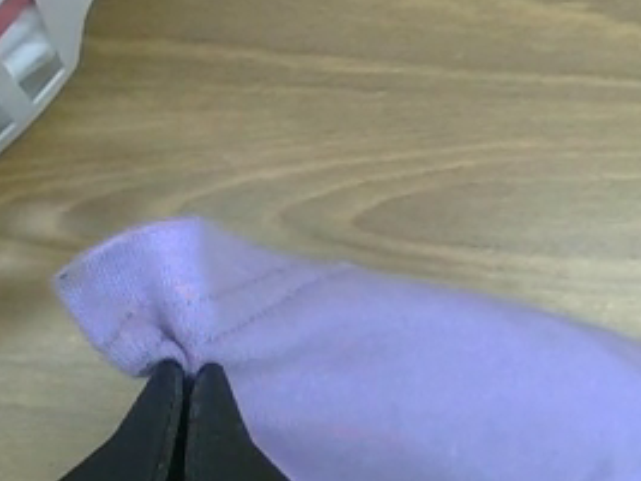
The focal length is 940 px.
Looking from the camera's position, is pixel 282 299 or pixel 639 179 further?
pixel 639 179

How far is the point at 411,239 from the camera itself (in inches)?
11.83

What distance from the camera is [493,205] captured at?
30.4 centimetres

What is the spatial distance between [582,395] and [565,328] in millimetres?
21

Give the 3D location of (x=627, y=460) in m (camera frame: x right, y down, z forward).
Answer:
(0.092, 0.066, 0.291)

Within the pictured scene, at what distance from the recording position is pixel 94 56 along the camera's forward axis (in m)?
0.297

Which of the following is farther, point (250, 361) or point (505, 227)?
point (505, 227)

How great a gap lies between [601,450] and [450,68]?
12.7 centimetres

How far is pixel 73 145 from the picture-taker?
293 mm

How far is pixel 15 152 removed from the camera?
291mm

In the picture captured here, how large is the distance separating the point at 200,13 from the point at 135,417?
0.681ft

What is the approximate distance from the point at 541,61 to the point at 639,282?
77 millimetres

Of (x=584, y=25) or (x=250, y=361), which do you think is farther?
(x=584, y=25)

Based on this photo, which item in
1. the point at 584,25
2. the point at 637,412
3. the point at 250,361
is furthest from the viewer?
the point at 584,25

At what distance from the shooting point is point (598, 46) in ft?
1.026

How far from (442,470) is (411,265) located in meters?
0.063

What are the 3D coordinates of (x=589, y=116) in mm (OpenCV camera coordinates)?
(85, -39, 310)

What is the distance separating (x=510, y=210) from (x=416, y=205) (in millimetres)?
30

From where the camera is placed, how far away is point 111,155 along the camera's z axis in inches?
11.57

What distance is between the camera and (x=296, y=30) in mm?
304

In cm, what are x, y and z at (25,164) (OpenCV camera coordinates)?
(-9.3, -2.4, 29.1)

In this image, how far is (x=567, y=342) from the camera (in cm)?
29.1

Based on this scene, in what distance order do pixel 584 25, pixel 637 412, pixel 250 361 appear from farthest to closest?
pixel 584 25
pixel 637 412
pixel 250 361
